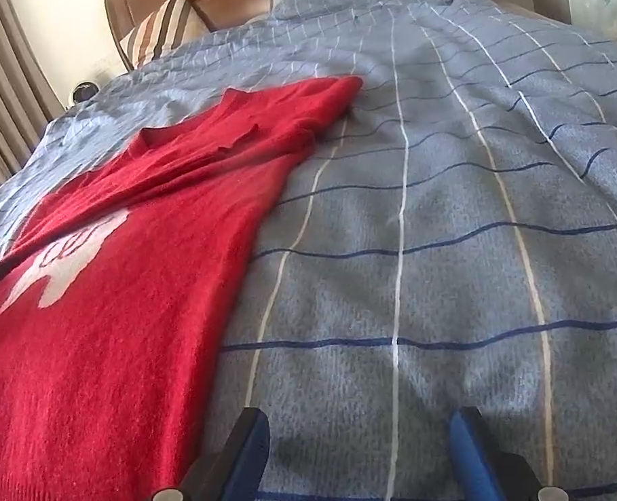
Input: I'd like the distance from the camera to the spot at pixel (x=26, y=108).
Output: 80.1 in from the camera.
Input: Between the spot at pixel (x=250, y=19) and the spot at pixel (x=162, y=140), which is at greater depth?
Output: Farther: the spot at pixel (x=250, y=19)
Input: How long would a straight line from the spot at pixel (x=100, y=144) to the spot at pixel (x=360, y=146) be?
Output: Somewhere around 26.2 in.
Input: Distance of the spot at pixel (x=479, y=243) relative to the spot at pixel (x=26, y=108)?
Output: It's about 108.9 in.
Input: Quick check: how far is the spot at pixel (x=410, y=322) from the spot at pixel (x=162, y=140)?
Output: Approximately 17.7 in.
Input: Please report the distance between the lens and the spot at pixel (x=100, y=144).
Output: 29.1 in.
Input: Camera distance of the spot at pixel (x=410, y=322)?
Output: 5.3 in or so.
